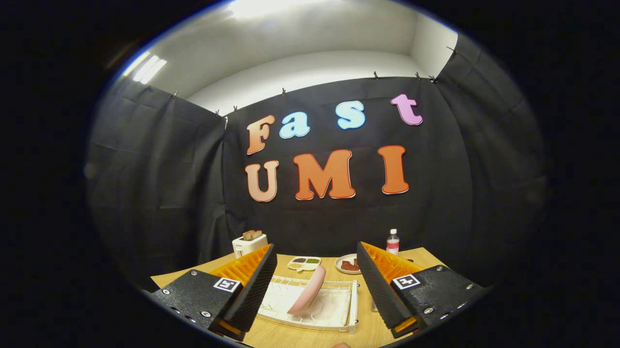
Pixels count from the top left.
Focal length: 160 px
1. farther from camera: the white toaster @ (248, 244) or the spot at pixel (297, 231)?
The spot at pixel (297, 231)
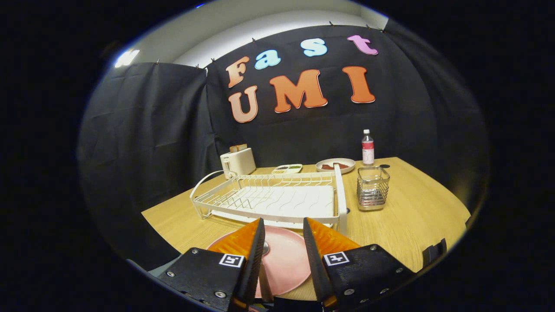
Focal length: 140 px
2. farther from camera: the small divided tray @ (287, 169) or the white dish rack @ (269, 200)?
The small divided tray
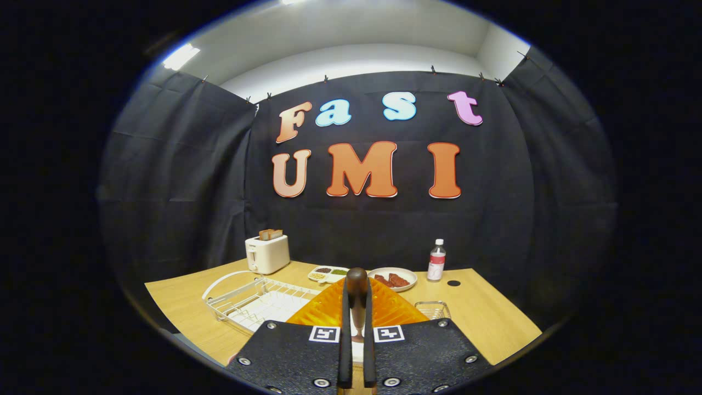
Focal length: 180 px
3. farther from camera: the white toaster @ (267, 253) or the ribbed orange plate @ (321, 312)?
The white toaster
